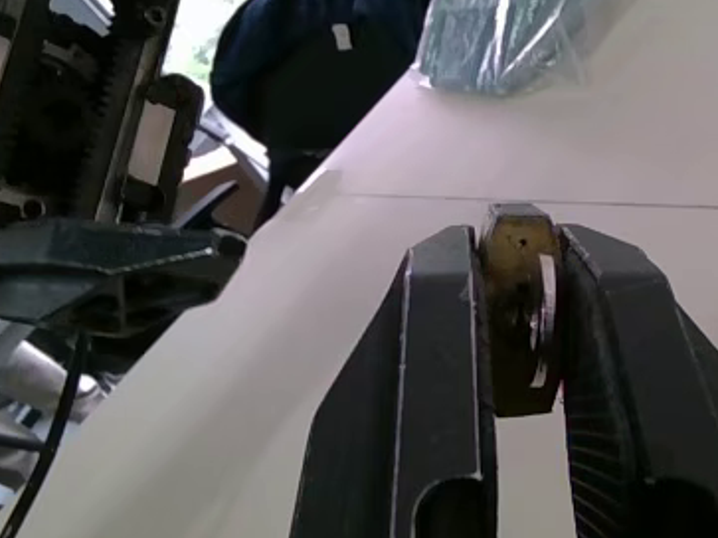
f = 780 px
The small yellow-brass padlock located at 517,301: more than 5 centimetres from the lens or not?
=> Yes
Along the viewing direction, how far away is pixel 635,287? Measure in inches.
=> Estimated at 3.0 inches.
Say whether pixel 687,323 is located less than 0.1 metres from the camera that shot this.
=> Yes
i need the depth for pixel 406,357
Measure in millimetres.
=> The depth is 70 millimetres.
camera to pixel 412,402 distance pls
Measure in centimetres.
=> Approximately 6.6 centimetres.
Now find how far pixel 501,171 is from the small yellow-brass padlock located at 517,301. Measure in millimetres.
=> My estimate is 380 millimetres.
